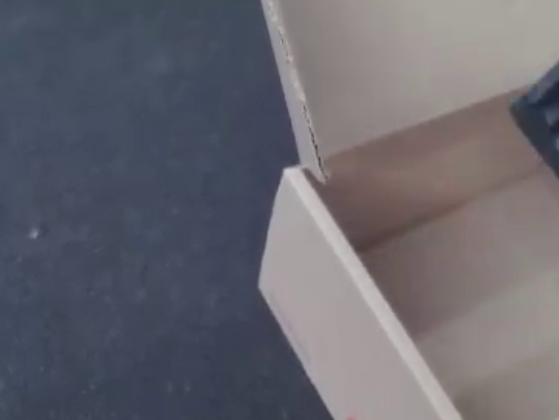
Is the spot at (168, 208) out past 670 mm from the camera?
no
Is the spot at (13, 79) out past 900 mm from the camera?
no
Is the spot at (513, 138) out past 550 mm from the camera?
no
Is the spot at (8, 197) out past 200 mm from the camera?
yes
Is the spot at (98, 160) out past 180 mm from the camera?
yes
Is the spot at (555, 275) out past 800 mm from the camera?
no
